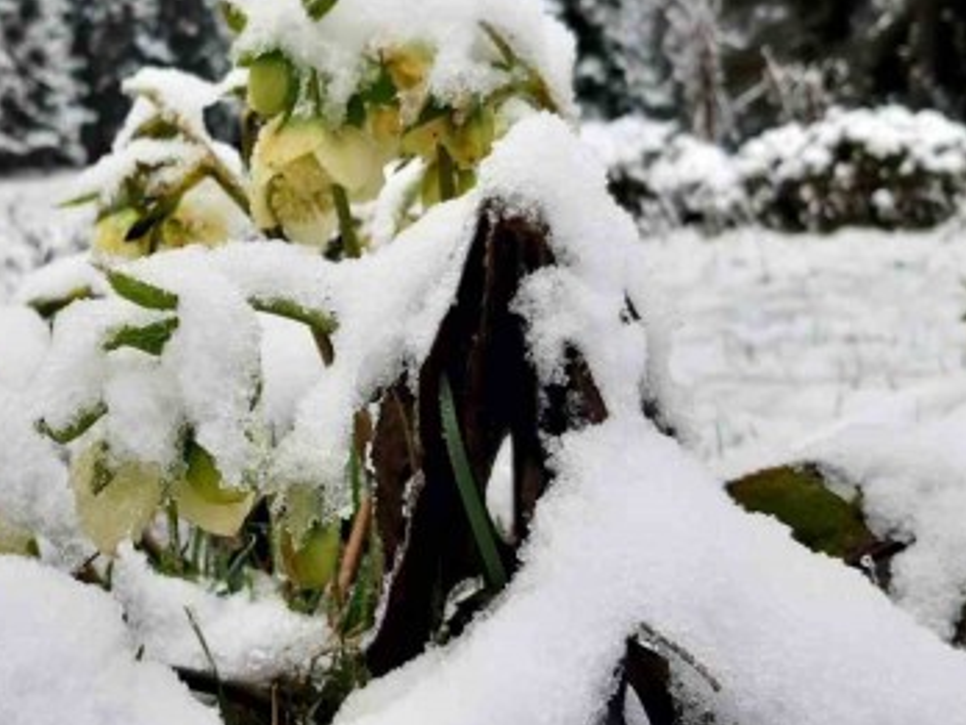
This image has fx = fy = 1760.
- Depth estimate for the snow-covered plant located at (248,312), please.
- 78.4 centimeters
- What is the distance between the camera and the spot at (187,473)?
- 80.5 centimeters
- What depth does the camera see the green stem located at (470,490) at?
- 74.2 centimeters
